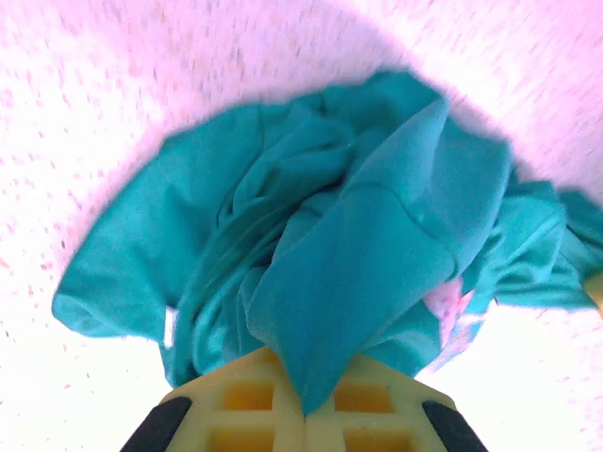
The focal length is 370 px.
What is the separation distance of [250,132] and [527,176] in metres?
0.216

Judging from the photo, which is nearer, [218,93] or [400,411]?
[400,411]

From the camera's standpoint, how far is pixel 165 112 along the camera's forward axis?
8.61 inches

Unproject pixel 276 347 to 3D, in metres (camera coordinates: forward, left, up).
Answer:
(0.081, 0.006, -0.027)

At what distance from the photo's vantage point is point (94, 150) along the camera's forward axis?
0.688 ft

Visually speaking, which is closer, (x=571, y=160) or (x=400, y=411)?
(x=400, y=411)

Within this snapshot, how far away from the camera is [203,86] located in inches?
8.79

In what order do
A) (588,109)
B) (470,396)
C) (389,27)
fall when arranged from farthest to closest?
(588,109) > (470,396) > (389,27)

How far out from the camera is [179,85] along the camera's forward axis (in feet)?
0.722

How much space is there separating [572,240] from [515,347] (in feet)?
0.299

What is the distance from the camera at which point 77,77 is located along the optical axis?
0.678 ft

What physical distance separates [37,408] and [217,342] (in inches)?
4.40

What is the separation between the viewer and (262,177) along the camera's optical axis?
8.38 inches

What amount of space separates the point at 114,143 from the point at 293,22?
0.135m

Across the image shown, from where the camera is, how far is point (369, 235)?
0.102 metres

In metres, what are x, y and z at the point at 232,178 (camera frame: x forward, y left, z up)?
(0.219, 0.041, 0.028)

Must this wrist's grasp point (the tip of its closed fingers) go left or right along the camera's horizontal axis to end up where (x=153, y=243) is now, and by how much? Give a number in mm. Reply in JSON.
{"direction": "left", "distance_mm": 85}

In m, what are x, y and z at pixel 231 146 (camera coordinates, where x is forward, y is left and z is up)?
(0.220, 0.042, 0.047)

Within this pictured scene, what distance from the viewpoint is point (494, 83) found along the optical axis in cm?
27.3

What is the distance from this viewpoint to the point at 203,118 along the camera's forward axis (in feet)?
0.733

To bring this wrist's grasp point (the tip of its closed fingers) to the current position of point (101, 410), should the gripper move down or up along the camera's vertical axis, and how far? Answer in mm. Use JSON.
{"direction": "down", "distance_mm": 74}

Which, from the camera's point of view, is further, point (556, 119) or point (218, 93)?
point (556, 119)

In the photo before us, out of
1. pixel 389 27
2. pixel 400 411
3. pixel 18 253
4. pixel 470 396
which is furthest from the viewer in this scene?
pixel 470 396

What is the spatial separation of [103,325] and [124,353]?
2.6 centimetres

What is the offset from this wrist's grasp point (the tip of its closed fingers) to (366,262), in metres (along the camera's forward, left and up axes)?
(0.002, -0.015, 0.025)

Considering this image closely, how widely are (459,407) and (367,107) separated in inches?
8.93

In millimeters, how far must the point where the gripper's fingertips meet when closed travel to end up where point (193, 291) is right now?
123
